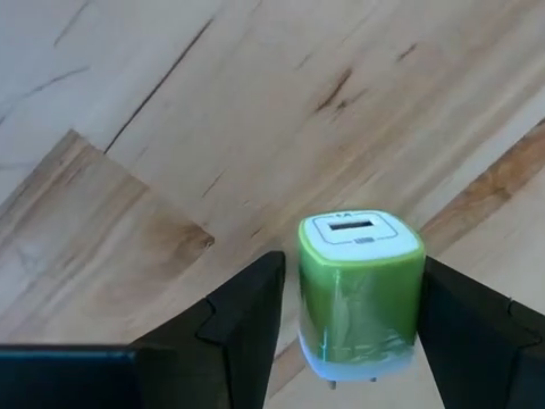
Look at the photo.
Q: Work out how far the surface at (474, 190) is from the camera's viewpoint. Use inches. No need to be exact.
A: 4 in
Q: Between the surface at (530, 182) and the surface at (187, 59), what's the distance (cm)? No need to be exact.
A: 9 cm
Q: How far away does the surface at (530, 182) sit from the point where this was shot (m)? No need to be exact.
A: 0.10 m
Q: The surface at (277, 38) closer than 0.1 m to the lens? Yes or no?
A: yes
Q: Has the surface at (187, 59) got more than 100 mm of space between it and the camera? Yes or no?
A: no
